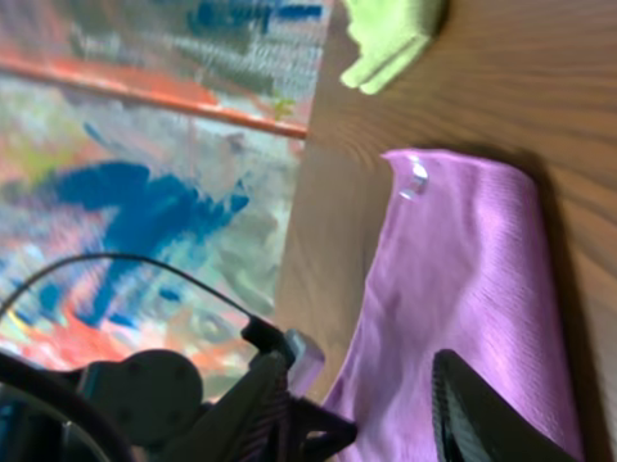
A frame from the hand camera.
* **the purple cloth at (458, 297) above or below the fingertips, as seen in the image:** above
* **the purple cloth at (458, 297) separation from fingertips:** 16.5 centimetres
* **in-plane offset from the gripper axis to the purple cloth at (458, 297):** 6.1 centimetres to the right; 6.8 centimetres down
